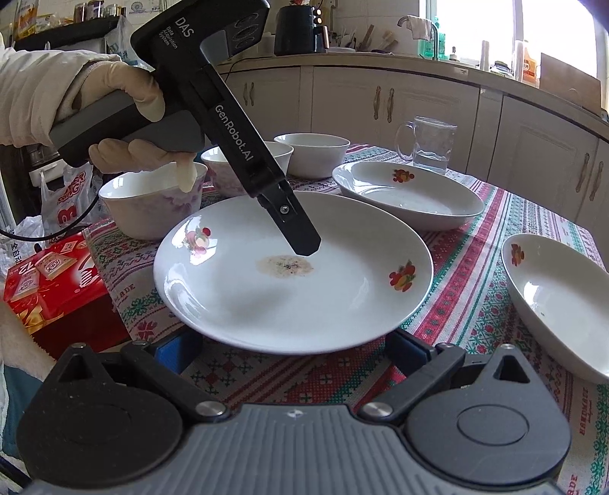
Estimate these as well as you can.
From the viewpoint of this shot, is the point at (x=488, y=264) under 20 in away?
yes
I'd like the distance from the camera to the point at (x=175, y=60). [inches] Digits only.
4.6
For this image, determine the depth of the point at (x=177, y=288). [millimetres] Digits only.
156
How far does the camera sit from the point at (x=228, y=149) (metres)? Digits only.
0.126
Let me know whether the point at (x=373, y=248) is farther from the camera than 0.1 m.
yes
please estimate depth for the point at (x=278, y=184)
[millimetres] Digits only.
147
